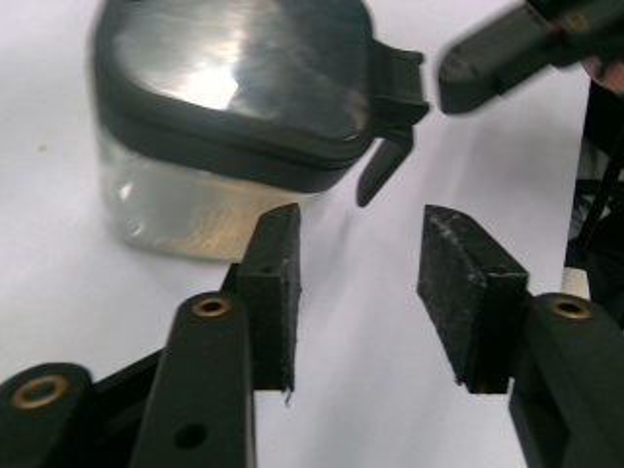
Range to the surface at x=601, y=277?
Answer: approximately 30.9 centimetres
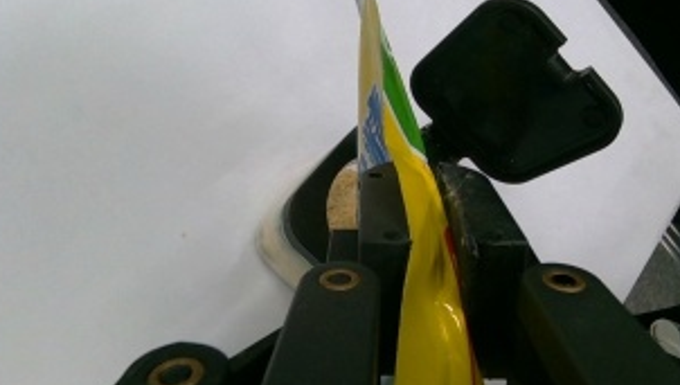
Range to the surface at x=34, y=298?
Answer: approximately 23.8 centimetres
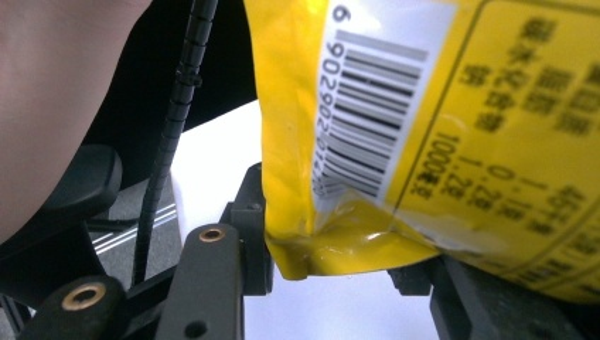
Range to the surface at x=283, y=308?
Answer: approximately 20.6 centimetres
